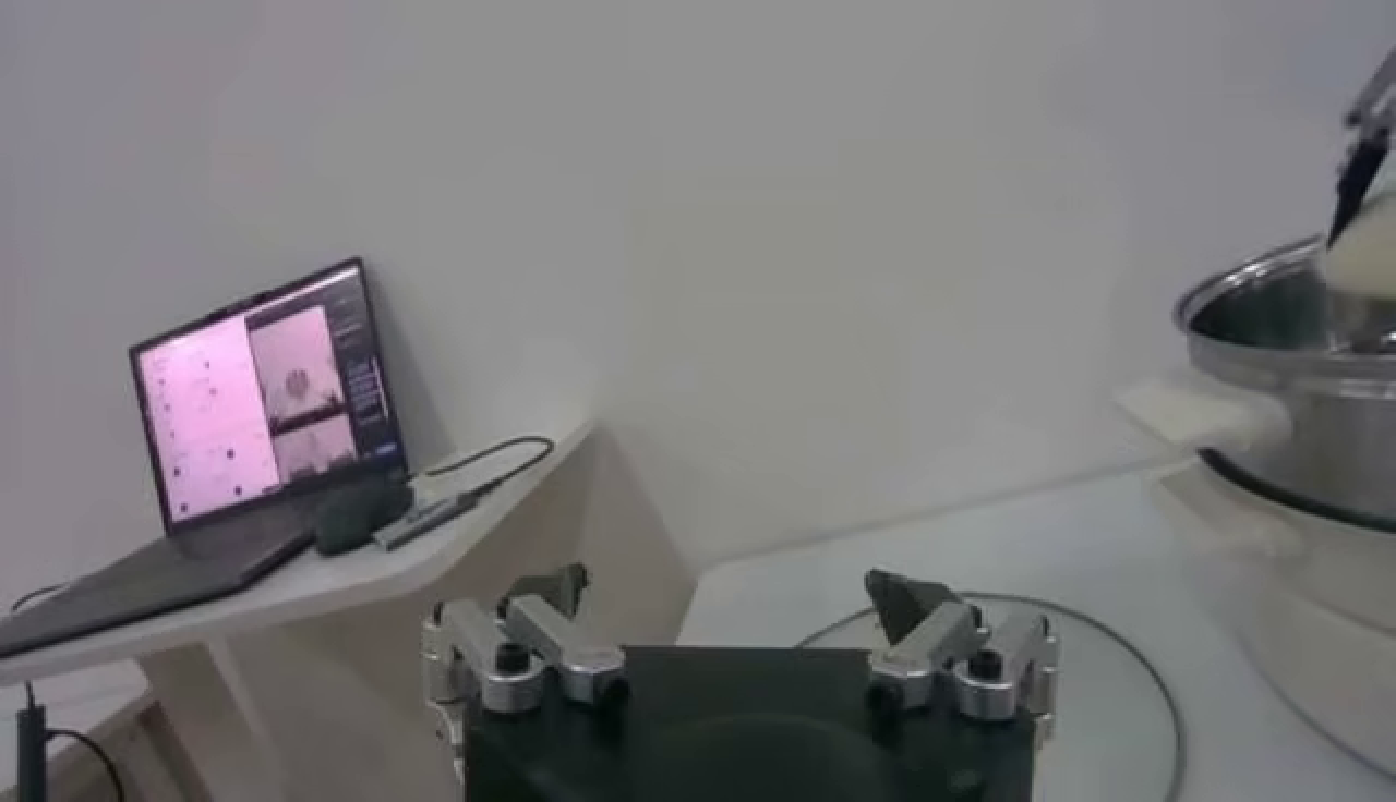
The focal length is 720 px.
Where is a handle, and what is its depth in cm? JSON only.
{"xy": [1200, 412], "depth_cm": 32.7}
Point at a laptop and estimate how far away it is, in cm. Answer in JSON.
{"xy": [265, 399], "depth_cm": 87.1}
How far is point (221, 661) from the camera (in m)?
1.021
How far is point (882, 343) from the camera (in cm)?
72.4
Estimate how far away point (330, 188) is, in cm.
83.3
